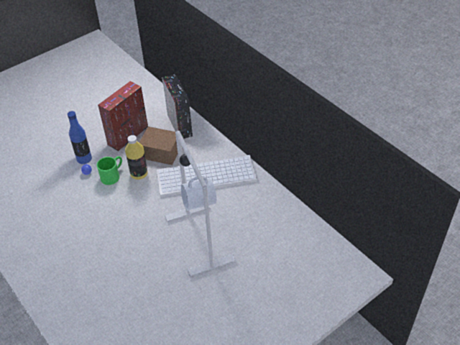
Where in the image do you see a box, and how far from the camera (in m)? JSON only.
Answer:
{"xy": [123, 115], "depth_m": 2.355}

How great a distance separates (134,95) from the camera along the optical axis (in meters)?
2.354

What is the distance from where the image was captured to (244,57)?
2498 mm

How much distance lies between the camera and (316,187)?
2541mm

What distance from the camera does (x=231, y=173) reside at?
2.311 metres

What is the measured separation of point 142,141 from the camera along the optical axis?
2.353 meters

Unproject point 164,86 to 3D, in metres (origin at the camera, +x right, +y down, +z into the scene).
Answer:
(-0.256, -0.335, 2.438)

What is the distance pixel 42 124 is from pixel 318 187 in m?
1.152

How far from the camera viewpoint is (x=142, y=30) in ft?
10.328

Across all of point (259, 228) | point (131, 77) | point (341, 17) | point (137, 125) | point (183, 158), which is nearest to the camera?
point (183, 158)

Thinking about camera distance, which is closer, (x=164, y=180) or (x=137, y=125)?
(x=164, y=180)

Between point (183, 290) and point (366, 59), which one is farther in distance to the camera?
point (366, 59)

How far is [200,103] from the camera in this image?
3.022 meters

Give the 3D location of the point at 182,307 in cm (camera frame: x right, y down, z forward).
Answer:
(-14.9, 42.2, 195.0)

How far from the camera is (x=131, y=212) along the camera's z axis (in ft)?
7.281

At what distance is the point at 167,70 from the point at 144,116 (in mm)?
741

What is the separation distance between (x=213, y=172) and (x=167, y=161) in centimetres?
18.2

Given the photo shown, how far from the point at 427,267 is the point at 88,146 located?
4.295 feet
